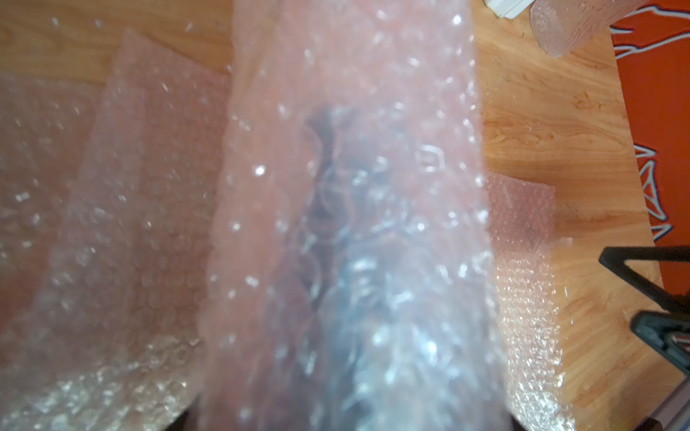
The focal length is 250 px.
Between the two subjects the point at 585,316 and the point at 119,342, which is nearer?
the point at 119,342

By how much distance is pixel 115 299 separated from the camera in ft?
0.443

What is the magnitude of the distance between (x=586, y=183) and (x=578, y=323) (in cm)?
18.7

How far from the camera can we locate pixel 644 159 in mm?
474

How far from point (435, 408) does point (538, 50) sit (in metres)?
0.455

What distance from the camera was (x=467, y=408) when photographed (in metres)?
0.063

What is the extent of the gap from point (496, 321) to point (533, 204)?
14.2 cm

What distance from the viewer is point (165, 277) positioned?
145 millimetres

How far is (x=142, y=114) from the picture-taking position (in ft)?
0.484

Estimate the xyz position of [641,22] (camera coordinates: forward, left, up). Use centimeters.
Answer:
(46.8, -60.2, 36.8)

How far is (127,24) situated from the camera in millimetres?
150

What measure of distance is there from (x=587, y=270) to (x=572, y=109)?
224 mm

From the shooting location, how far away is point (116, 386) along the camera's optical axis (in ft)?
0.436

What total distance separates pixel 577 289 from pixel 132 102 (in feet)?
1.548

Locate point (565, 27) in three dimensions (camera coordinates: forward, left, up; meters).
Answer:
(0.315, -0.298, 0.238)

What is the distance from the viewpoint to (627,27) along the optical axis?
483 millimetres

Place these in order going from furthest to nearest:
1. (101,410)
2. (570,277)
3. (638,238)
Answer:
(638,238), (570,277), (101,410)

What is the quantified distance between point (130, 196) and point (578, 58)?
606 millimetres

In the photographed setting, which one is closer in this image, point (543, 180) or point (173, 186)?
point (173, 186)

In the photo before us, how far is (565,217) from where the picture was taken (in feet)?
1.030

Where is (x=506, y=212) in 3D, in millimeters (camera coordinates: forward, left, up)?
(267, -179, 4)

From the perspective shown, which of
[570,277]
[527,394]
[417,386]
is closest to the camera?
[417,386]

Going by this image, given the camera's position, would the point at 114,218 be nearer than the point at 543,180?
Yes
